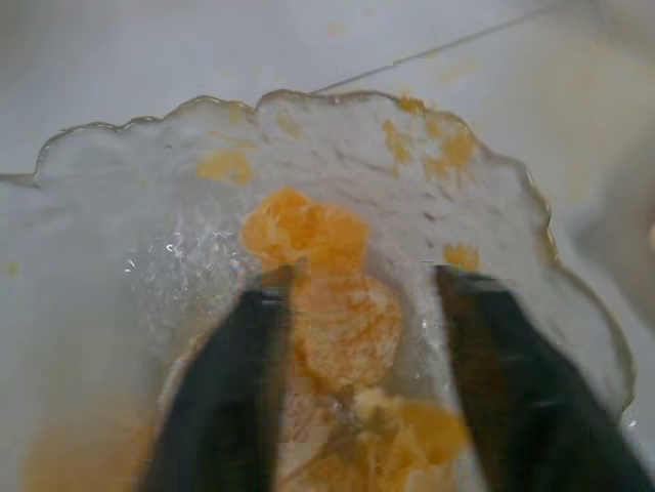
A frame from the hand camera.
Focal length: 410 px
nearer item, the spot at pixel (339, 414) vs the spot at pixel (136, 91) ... the spot at pixel (339, 414)
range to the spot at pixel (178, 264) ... 15 cm
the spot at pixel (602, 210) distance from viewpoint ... 17 cm
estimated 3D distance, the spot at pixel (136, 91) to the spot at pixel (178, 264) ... 10 cm
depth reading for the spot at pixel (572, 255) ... 16 cm
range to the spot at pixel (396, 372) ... 14 cm
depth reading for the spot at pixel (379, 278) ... 15 cm
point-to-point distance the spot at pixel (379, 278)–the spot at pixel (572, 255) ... 8 cm
